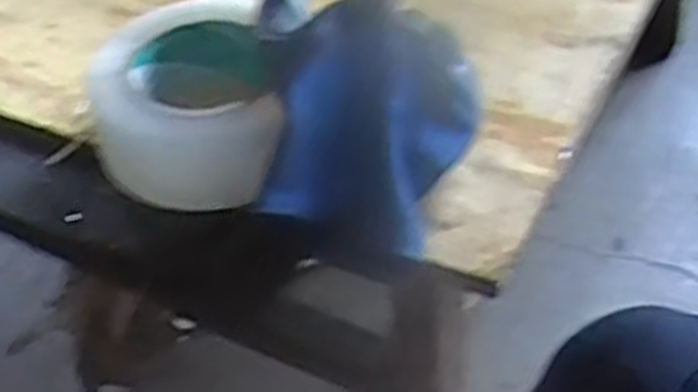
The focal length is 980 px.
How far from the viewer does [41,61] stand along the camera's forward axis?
23.07 inches

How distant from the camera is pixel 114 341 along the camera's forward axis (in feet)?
2.924

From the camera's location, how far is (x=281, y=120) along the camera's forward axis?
0.468 m

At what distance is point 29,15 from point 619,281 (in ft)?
2.410

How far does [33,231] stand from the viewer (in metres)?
0.516

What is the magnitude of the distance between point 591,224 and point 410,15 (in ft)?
2.231

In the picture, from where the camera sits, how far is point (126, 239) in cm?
49.7

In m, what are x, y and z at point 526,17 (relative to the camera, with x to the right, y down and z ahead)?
(0.108, -0.109, 0.612)

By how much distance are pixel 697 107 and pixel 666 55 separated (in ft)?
0.575

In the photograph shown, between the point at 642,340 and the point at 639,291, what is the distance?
624mm

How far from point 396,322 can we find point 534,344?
242mm

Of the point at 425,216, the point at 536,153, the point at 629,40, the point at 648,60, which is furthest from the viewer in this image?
the point at 648,60

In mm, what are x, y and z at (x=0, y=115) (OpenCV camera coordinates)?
(-199, -46, 554)

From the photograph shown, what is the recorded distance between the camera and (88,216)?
504mm

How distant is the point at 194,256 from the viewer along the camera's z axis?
0.502 meters

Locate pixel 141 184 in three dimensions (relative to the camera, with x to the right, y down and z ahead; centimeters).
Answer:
(-10.8, -0.6, 50.3)

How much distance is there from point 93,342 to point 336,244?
19.25 inches

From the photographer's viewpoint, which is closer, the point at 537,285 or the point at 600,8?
the point at 600,8

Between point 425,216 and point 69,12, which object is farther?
point 69,12

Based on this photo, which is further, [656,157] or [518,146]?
[656,157]

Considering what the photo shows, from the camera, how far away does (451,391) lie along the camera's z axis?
875 mm

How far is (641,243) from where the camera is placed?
1124 millimetres

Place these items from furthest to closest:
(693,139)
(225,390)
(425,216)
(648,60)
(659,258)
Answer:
(648,60) > (693,139) > (659,258) > (225,390) > (425,216)
